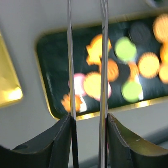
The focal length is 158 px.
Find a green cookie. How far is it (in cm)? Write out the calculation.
Pixel: (125, 48)
Opposite edges: (123, 37), (128, 62)
Span in pixels = sqrt((128 - 123)^2 + (62 - 37)^2) = 25 px
Actual span ≈ 5.2 cm
Depth = focal length * actual span / span in pixels = 158 * 5.2 / 25 = 32.9 cm
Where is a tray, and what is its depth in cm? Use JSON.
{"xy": [43, 52], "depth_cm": 32.0}
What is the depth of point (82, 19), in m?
0.320
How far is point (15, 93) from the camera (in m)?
0.330
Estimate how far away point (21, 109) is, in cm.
34.1
